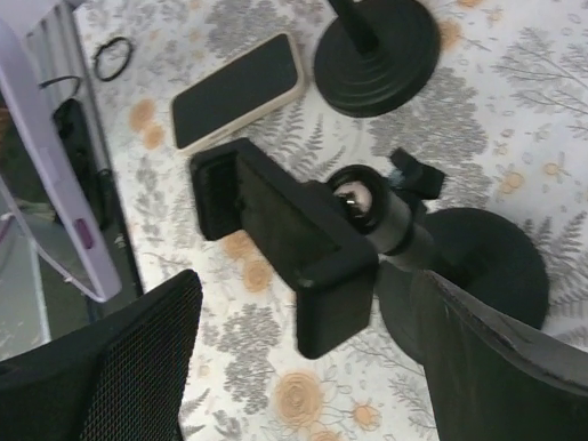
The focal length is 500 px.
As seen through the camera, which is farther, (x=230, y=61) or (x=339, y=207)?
(x=230, y=61)

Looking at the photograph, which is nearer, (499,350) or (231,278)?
(499,350)

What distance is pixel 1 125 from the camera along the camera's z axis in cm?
21.0

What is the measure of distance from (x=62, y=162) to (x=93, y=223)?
0.036 meters

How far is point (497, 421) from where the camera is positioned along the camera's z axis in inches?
3.23

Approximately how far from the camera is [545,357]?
80 mm

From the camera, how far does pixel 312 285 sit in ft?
0.410

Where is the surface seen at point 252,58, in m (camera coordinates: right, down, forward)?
(-0.040, -0.157, 0.480)

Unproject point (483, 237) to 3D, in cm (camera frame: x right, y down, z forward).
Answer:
(12.5, 1.1, 32.2)

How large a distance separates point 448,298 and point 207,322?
34.1 cm

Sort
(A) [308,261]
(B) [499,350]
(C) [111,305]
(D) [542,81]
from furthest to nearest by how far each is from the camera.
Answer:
(C) [111,305] > (D) [542,81] > (A) [308,261] > (B) [499,350]

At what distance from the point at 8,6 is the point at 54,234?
615 millimetres

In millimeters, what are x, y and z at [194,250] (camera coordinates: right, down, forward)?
(-91, 28, 459)

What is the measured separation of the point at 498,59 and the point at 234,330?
0.981 ft

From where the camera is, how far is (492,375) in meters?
0.084

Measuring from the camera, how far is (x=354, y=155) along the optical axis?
1.331 ft

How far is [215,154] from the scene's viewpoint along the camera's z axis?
0.170m

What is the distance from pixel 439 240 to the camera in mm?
338

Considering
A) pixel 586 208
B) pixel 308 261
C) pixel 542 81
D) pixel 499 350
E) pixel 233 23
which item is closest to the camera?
pixel 499 350

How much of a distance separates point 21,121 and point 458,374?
0.579 ft

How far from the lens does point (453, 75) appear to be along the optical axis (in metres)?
0.383

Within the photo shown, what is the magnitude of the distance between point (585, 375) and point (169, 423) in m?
0.091
